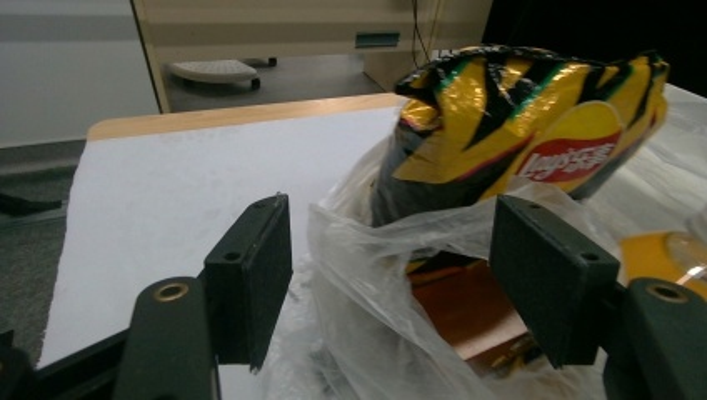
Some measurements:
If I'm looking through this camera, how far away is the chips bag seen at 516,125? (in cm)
14.8 centimeters
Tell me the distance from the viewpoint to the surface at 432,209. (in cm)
17.3 centimeters
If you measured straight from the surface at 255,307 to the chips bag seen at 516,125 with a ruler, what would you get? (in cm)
12.5 centimeters
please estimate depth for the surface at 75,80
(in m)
1.163 meters
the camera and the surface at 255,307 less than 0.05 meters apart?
No
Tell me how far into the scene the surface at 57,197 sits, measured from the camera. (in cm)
115.4 centimeters
